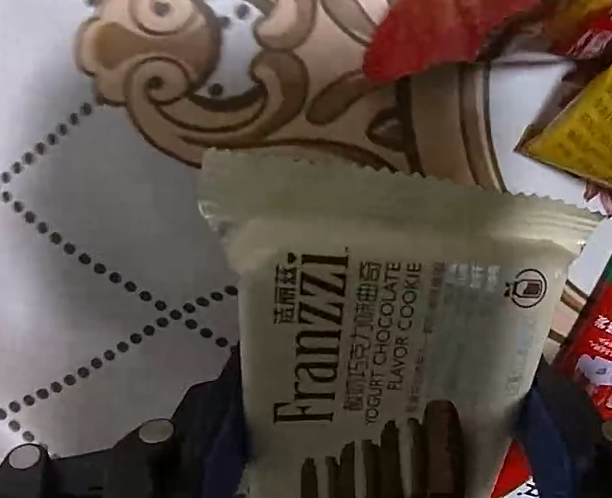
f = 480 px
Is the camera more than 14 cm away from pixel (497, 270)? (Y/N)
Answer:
N.
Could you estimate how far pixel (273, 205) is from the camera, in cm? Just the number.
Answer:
7.1
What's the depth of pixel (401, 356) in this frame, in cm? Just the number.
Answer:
7.9
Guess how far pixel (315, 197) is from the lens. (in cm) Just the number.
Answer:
7.1
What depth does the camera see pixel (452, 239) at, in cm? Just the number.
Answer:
7.1
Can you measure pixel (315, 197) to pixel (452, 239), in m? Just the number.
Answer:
0.022
